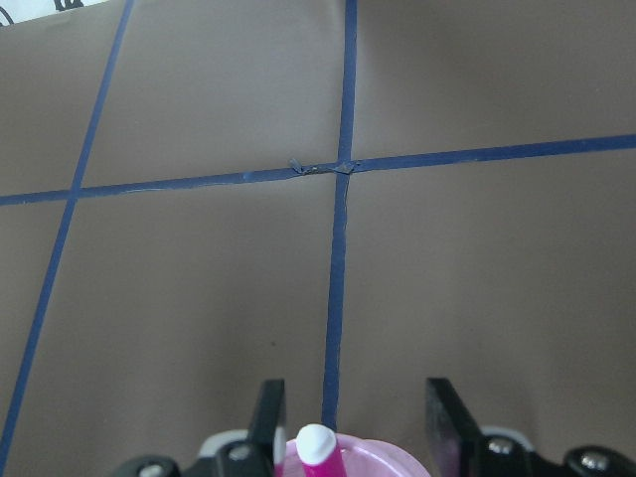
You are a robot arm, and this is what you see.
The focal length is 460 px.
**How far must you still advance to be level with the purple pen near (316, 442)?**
approx. 0.6 in

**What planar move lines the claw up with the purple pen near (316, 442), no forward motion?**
left by 0.5 in; down by 0.9 in

